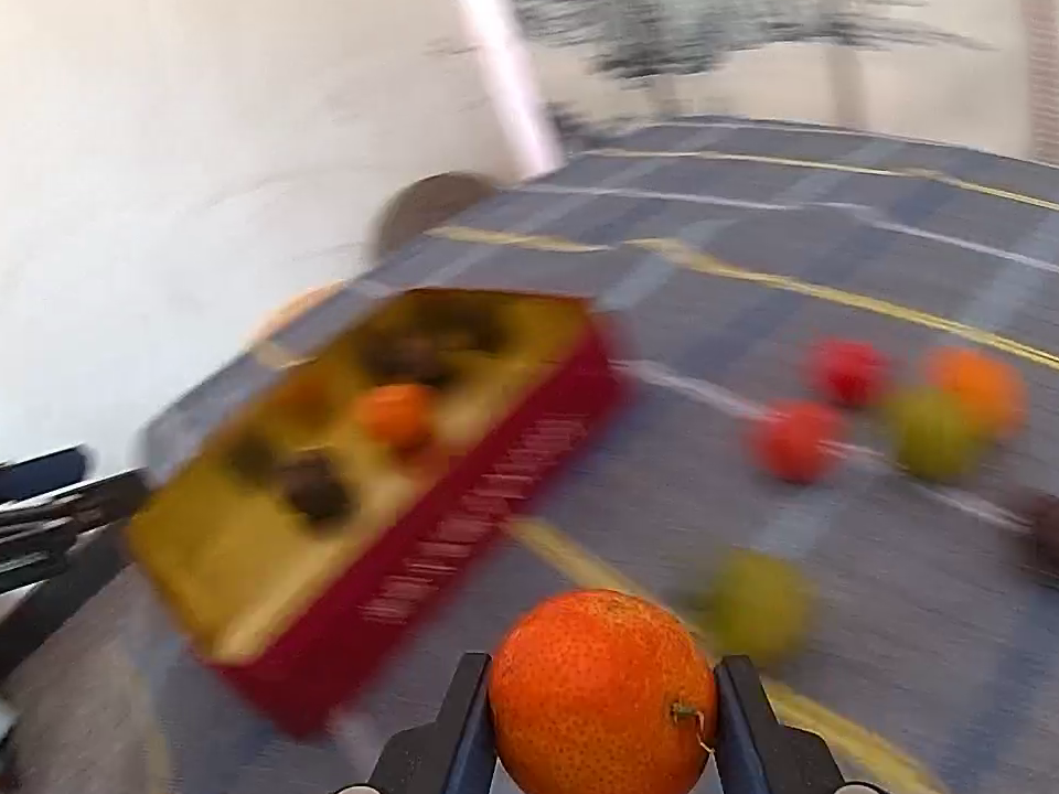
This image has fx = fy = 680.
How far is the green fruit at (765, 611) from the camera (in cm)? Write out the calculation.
Actual size ≈ 3.4 cm
Endpoints: (704, 588), (809, 627)
Apparent size = √((809 - 704)² + (627 - 588)²) = 112 px
Distance from the camera = focal length · actual size / apparent size = 680 · 3.4 / 112 = 20.6 cm
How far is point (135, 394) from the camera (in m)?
1.414
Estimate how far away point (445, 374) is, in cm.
40.3
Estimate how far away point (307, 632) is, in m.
0.218
